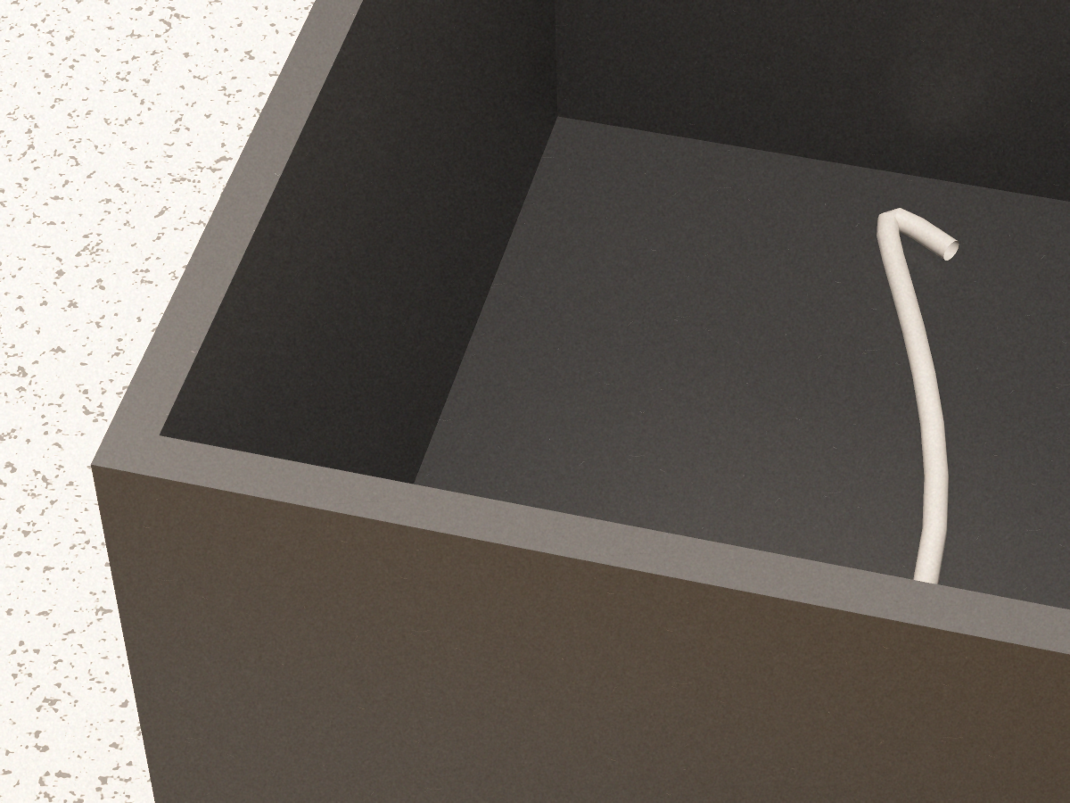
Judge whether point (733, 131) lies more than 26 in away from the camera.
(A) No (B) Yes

B

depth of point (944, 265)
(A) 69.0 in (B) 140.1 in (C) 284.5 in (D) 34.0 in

D

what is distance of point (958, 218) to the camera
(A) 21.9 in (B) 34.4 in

B

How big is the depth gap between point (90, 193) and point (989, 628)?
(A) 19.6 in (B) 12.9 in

B

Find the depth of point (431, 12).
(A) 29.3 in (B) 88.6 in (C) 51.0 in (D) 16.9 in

A

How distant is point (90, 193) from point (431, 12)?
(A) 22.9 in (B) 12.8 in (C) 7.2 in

C

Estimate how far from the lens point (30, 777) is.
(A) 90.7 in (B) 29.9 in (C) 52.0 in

B

